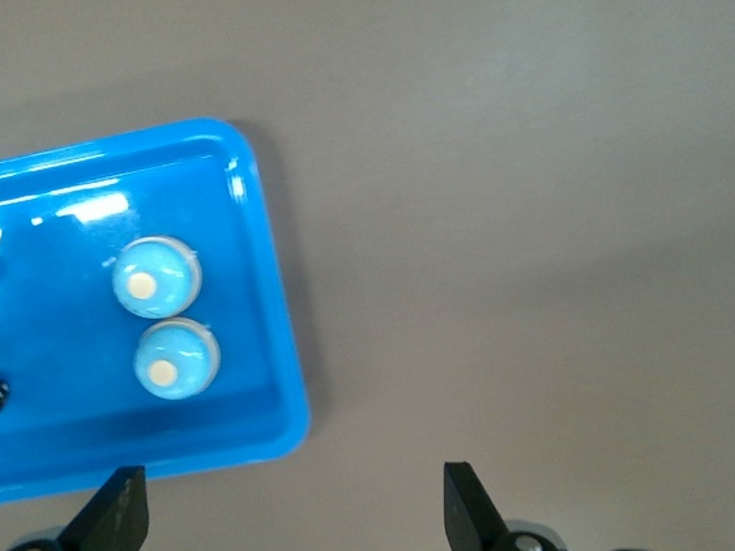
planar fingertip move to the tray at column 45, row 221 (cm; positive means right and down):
-21.1, -8.6
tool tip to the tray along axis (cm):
24.7
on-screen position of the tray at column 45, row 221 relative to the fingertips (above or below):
above
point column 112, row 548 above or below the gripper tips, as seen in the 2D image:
below
